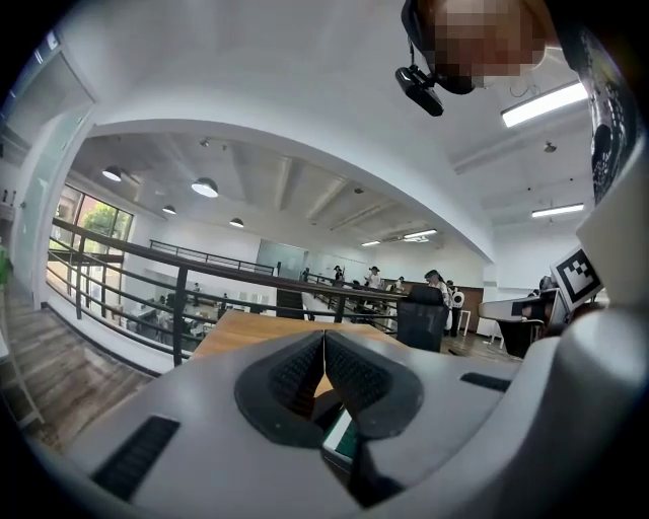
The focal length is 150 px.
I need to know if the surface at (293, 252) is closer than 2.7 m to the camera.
No

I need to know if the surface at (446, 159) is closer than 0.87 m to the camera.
No

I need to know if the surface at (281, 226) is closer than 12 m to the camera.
Yes

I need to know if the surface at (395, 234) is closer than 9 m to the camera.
Yes

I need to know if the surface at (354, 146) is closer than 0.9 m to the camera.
No

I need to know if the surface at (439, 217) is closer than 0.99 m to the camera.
No

